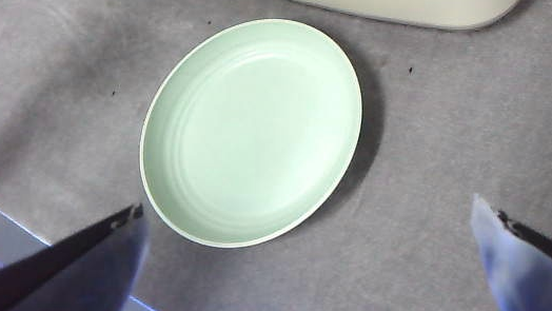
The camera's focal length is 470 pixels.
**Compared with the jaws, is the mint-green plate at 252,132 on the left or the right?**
With respect to the fingers, the mint-green plate at 252,132 is located on the left.

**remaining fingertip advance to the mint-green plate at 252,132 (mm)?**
In the pointing direction, the distance still to close between the jaws and the mint-green plate at 252,132 is 263 mm.

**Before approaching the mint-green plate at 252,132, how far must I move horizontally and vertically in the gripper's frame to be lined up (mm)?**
The in-plane displacement from the gripper axis to the mint-green plate at 252,132 amounts to 53 mm left and 81 mm down.

